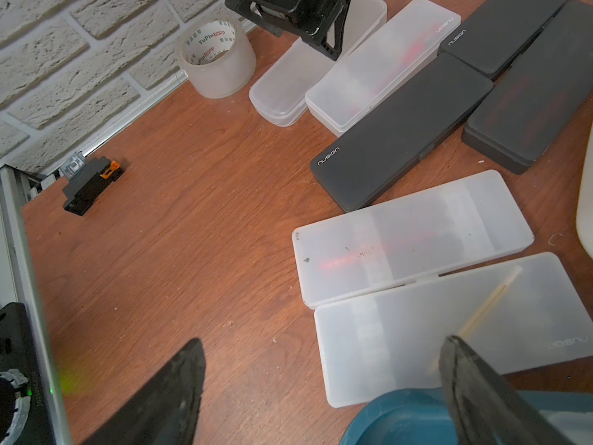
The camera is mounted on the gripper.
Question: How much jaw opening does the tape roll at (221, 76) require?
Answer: Roughly 92 millimeters

